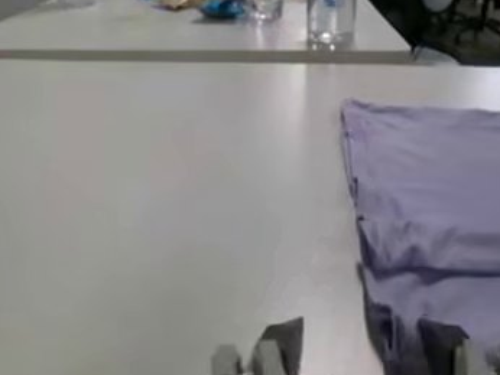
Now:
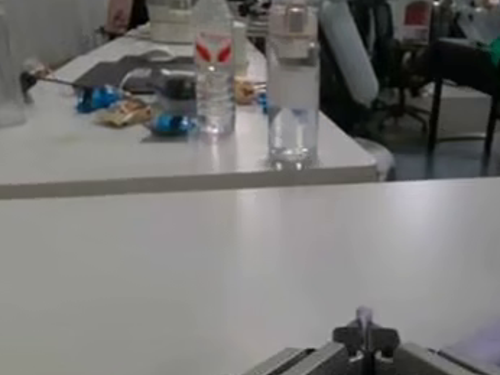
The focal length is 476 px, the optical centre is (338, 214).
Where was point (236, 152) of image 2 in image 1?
[278, 35]
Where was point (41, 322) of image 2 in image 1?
[85, 147]
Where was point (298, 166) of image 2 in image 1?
[332, 48]
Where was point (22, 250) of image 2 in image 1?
[78, 98]
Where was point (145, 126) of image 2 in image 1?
[198, 9]
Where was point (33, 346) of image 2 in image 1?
[77, 162]
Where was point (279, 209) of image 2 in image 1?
[303, 81]
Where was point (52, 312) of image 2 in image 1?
[95, 141]
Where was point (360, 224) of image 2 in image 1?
[375, 96]
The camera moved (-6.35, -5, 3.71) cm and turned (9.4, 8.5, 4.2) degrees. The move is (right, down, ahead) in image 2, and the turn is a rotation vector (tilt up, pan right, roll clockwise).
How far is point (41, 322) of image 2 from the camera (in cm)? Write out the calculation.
Same point in image 1: (85, 147)
Lens distortion: small
Without the rotation = (85, 147) rotated by (-9.4, -8.5, -4.2) degrees = (-14, 246)
Parallax in y = 246 - 322 = -76 px
Pixels from centre = 246 - 214 = 32 px
Depth = (focal length * move down - pixels from centre * move ahead) / parallax = (476 * (-5) - 32 * 3.71) / (-76) = (-2380 - 118.72) / (-76) = -2498.72 / (-76) = 32.9 cm
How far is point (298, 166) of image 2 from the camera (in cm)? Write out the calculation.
Same point in image 1: (332, 48)
Lens distortion: small
Without the rotation = (332, 48) rotated by (-9.4, -8.5, -4.2) degrees = (253, 133)
Parallax in x = 253 - 298 = -45 px
Pixels from centre = 253 - 338 = -85 px
Depth = (focal length * move right - pixels from centre * move ahead) / parallax = (476 * (-6.35) - (-85) * 3.71) / (-45) = (-3022.6 - (-315.35)) / (-45) = -2707.25 / (-45) = 60.2 cm
